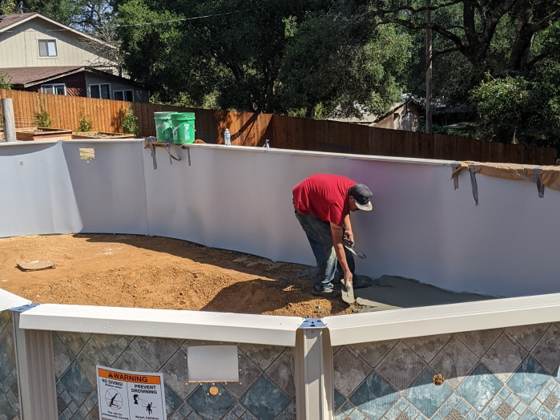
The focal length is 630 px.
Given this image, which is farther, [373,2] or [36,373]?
[373,2]

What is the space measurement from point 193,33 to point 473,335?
25.2 metres

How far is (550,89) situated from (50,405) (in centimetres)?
1473

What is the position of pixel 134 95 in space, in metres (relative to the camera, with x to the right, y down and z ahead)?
(-7.83, -6.13, 34.06)

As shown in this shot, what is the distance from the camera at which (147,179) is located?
11716 mm

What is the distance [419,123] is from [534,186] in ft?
112

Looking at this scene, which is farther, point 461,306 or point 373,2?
point 373,2

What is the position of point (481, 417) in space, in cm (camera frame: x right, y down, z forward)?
(86, 89, 273)

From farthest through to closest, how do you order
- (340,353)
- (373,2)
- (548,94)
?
(373,2) > (548,94) > (340,353)

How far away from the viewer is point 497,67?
17.9 m

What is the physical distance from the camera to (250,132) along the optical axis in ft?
79.8

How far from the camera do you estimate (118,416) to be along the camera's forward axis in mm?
2829

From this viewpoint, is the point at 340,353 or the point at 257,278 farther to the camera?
the point at 257,278

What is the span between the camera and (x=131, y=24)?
28830 mm

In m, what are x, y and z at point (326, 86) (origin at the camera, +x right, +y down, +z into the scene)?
(1.49, -3.98, 20.41)

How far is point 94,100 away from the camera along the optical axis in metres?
27.5

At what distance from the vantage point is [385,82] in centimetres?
2106

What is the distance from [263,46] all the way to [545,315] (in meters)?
23.3

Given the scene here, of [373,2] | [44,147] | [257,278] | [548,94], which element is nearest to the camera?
[257,278]

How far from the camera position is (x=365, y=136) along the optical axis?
21.0m

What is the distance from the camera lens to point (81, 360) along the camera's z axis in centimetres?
287

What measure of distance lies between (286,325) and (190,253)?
8145 millimetres

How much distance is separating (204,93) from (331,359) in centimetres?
2588
